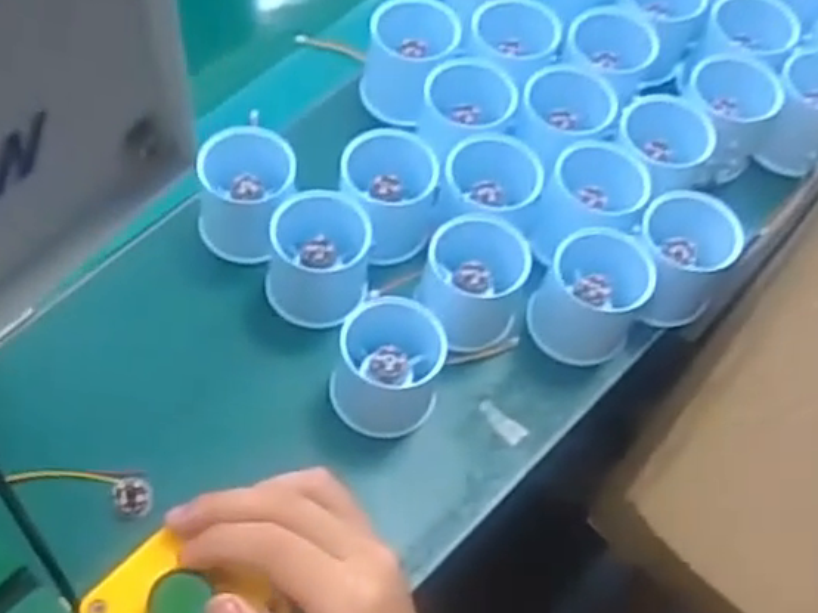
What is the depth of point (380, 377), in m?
0.472
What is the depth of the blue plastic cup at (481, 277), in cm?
51.3
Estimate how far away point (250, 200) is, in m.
0.507
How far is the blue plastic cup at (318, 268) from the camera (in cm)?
51.9
